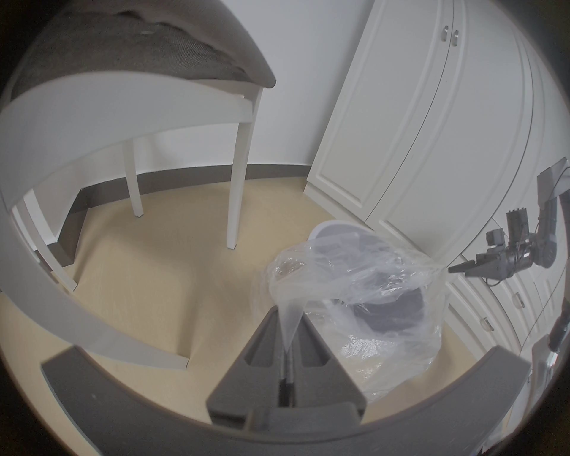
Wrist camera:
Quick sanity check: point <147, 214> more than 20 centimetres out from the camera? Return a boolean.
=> true
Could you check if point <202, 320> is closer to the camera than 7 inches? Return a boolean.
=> false
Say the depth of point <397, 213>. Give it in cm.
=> 54 centimetres
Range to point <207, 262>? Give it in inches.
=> 15 inches
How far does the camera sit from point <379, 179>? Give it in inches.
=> 22 inches
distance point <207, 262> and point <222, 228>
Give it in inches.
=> 6 inches
